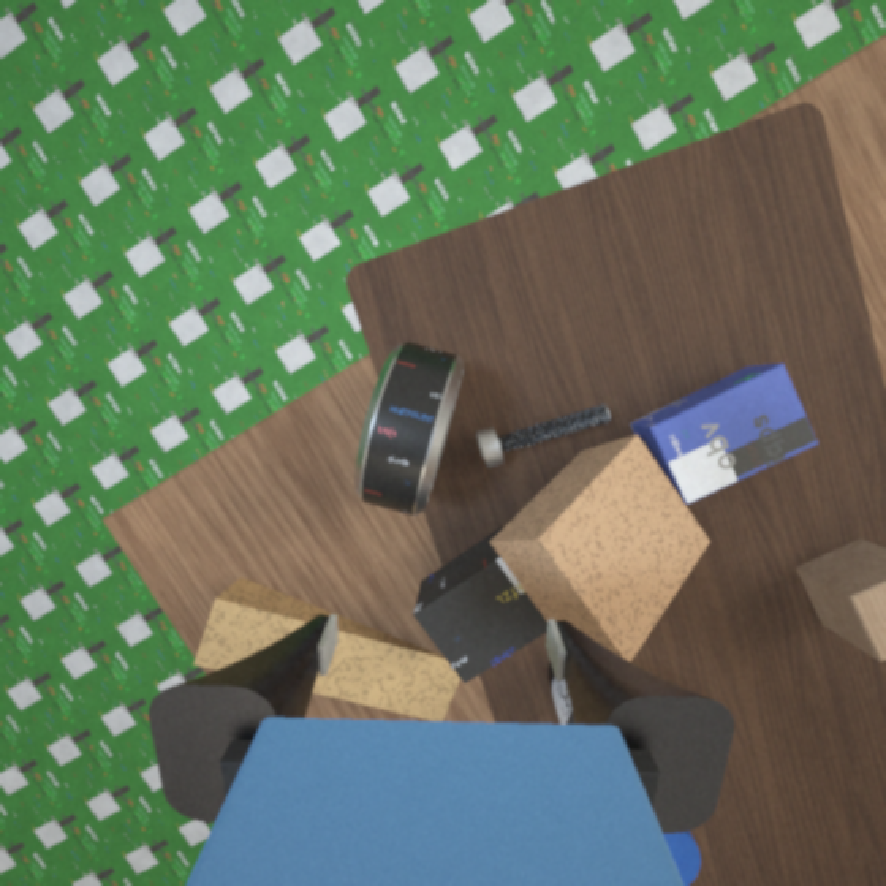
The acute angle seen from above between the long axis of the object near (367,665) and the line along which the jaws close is 20 degrees.
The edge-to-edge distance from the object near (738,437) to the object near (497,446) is 1.6 cm.
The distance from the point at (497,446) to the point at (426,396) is 7.3 cm.
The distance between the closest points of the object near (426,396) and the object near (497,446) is 1.6 cm.
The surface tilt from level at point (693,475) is 0 degrees.
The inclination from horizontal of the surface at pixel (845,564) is 90 degrees.
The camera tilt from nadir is 7 degrees.
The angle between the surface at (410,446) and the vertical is 87 degrees.
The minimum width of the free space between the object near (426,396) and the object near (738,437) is 10.3 cm.
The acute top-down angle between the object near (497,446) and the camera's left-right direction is 17 degrees.
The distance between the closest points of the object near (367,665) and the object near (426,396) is 9.5 cm.
